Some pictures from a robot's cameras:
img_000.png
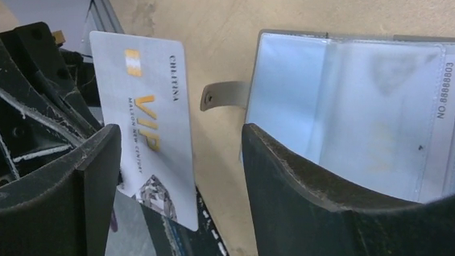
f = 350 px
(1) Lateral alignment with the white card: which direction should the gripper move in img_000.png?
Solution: Left
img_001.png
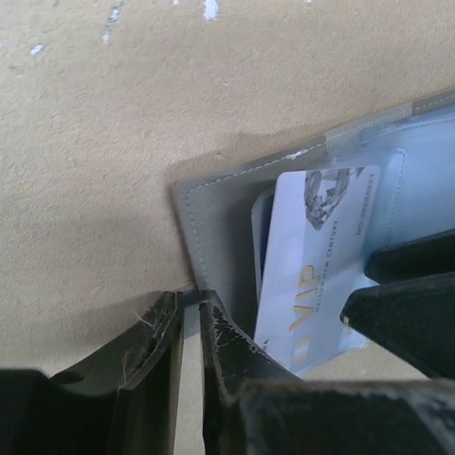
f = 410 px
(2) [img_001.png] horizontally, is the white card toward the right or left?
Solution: Right
